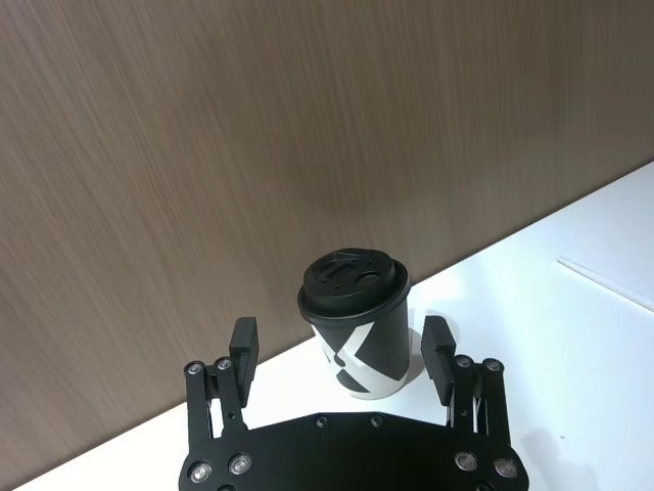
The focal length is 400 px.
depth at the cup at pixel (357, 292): 0.286 m
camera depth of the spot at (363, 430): 0.125 m
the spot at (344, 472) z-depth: 0.113 m
